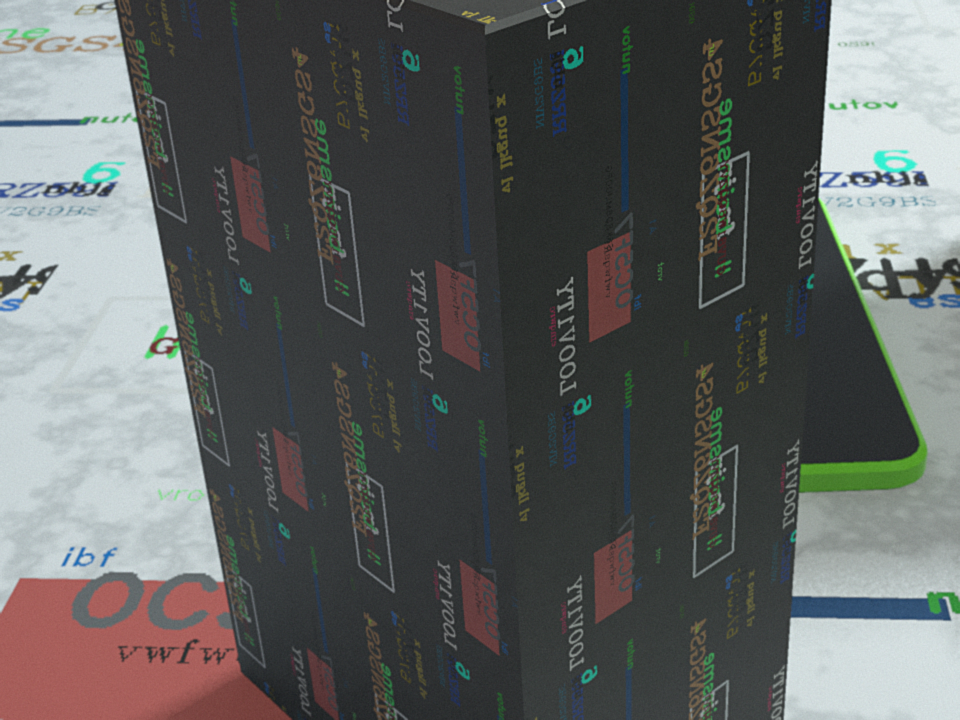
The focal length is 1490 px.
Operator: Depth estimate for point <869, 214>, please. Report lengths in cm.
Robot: 48.5 cm
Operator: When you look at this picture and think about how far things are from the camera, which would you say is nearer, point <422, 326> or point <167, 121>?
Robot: Point <422, 326>
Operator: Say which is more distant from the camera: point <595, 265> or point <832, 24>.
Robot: Point <832, 24>
